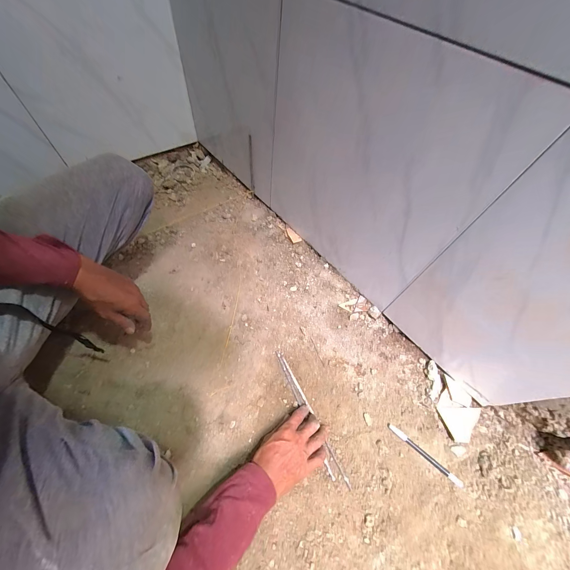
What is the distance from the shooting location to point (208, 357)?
1.863 ft

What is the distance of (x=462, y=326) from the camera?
502 millimetres

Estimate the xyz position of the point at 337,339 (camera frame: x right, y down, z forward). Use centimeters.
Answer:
(13.5, 14.0, 62.6)

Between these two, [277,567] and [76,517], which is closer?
[76,517]

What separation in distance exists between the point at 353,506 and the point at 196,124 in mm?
1291

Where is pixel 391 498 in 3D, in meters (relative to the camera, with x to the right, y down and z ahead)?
(0.199, 0.400, 0.451)

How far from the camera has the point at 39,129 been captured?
0.730 meters

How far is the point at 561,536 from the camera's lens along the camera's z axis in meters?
0.426

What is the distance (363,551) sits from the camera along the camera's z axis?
41.0cm

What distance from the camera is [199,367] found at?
0.555 meters

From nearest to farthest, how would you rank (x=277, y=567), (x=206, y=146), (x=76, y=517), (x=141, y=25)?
(x=76, y=517) < (x=277, y=567) < (x=141, y=25) < (x=206, y=146)

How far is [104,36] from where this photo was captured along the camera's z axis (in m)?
0.685

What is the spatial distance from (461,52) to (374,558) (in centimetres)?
74.9

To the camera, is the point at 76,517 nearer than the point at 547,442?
Yes

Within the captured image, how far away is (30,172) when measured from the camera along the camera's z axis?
0.761 meters

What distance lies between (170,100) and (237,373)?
99.6 centimetres

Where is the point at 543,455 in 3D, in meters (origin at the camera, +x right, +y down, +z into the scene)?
(0.524, 0.345, 0.490)

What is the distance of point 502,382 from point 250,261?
0.663m

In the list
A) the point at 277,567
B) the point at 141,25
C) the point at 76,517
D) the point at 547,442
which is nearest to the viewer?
the point at 76,517

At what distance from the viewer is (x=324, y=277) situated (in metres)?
0.737

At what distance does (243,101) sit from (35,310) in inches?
29.27

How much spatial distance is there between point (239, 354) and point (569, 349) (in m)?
0.597

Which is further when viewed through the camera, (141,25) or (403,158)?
(141,25)
